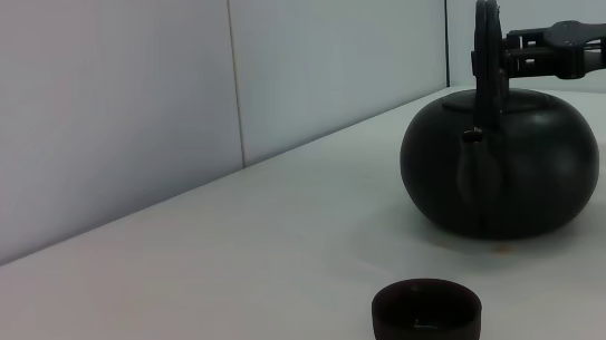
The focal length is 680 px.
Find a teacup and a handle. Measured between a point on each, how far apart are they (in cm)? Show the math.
Teacup: pixel (426, 319), depth ≈ 34.6 cm
Handle: pixel (484, 42), depth ≈ 43.0 cm
Offset across the image ≈ 15.5 cm
Depth offset = 43.0 − 34.6 = 8.4 cm
Straight-line distance = √(offset across the image² + depth offset²) = √(15.5² + 8.4²) = 17.6 cm
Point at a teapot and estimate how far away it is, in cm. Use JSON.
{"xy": [499, 165], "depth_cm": 41.5}
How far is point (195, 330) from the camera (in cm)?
37.3
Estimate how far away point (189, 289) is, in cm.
42.1
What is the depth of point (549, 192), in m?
0.42
